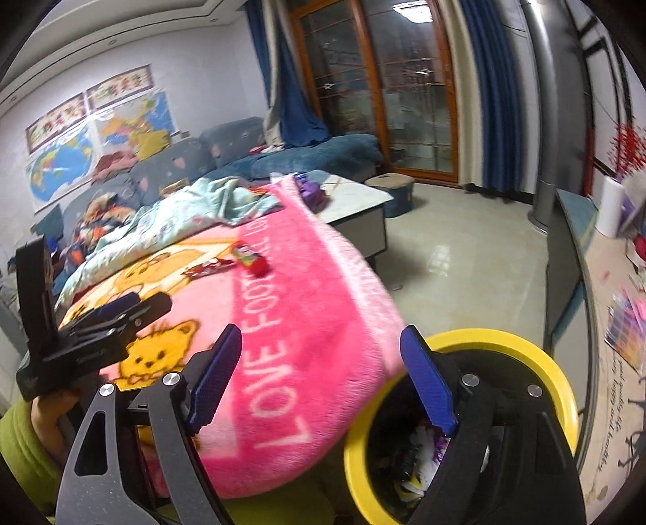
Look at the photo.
(1) How far back from the lens is the surface at (185, 375)? Give it in meters. Leave out the unit.
Solution: 0.08
(2) Need depth of the surface at (309, 75) from the camera. Give it in meters. Leave out the unit.
Solution: 2.19
(3) Is the surface at (146, 166) nearer to the camera than the surface at (160, 387), or the other way round?
Solution: surface at (160, 387)
